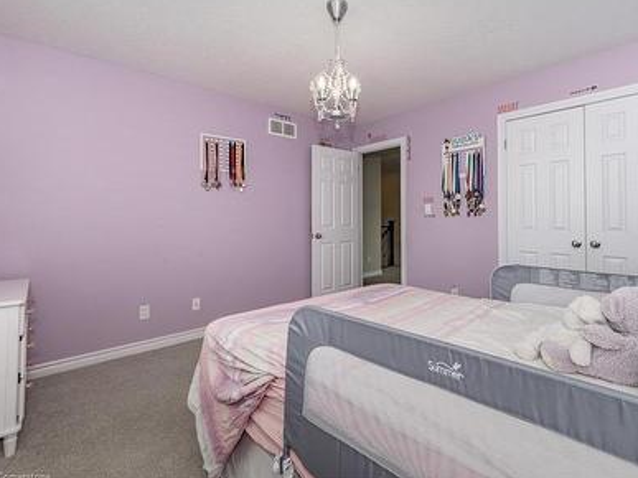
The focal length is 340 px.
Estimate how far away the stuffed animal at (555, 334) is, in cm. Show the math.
Edge pixels: (522, 358), (598, 299)
True span ≈ 33.7 cm
Apparent span = √((598 − 522)² + (358 − 299)²) = 96 px
Depth = focal length × true span / apparent span = 340 × 33.7 / 96 = 119.4 cm
